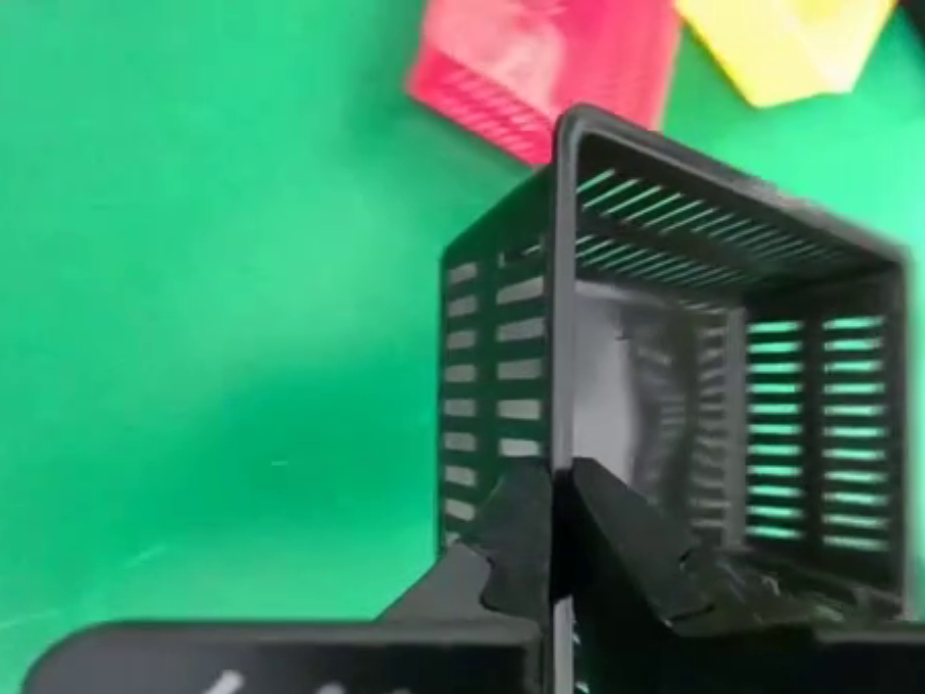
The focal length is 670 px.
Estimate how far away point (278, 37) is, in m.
0.284
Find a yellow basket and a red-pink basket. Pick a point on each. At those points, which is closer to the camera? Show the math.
Yellow basket: at (791, 47), depth ~ 38.2 cm
Red-pink basket: at (521, 58), depth ~ 28.5 cm
Depths: 28.5 < 38.2
Closer to the camera: red-pink basket
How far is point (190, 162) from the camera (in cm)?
26.2
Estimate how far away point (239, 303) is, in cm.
26.5
